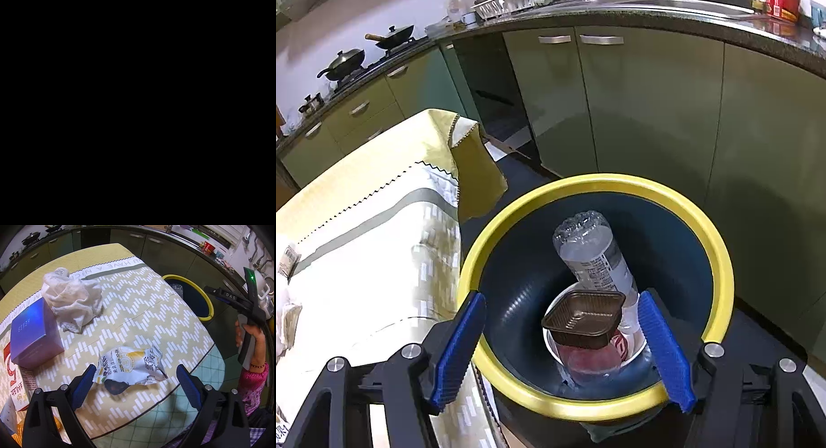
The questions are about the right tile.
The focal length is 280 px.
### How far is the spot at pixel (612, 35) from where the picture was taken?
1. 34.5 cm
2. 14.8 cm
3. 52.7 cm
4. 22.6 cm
3

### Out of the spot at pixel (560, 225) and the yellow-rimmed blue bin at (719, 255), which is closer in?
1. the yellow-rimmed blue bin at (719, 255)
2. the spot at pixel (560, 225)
1

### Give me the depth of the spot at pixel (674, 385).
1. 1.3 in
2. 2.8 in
2

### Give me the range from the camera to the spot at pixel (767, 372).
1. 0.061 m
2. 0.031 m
1

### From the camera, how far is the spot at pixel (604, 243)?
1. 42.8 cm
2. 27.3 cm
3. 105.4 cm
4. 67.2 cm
2

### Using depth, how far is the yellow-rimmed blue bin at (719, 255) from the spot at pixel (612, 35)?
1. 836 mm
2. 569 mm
2

